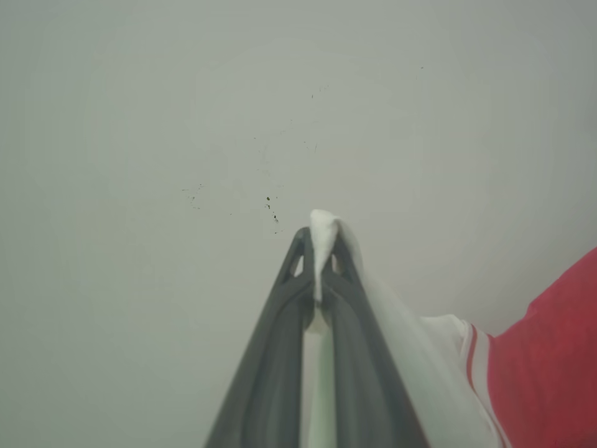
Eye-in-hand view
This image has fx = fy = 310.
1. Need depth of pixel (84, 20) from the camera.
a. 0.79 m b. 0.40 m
b
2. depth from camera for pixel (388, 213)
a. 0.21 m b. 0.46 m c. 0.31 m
b
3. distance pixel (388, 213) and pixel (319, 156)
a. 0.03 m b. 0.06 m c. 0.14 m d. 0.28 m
c
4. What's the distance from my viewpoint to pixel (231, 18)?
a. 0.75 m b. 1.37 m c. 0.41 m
c
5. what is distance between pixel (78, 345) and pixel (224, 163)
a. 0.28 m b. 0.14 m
a
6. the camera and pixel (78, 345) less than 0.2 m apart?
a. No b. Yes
a
